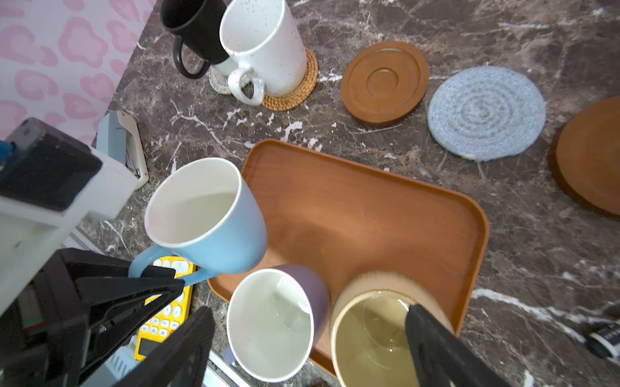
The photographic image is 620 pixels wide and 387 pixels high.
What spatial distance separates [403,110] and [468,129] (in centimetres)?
7.3

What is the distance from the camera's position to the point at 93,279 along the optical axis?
13.8 cm

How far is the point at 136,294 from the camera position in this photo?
0.510ft

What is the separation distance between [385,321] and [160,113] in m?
0.511

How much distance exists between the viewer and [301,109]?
1.080ft

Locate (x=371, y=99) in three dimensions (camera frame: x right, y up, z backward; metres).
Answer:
(0.085, 0.116, -0.286)

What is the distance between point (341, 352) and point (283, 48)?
299 millimetres

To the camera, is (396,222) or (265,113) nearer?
(396,222)

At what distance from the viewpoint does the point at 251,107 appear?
36.2cm

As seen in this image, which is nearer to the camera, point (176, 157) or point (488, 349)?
point (488, 349)

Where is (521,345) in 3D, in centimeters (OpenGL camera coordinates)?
(20.0, -13.2, -20.2)

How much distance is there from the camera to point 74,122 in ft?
1.685

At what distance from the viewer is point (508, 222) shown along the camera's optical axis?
222 millimetres

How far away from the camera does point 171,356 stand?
68mm

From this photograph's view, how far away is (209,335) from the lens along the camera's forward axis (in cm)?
9.3

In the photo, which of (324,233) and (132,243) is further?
(132,243)

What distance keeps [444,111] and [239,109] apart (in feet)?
0.991
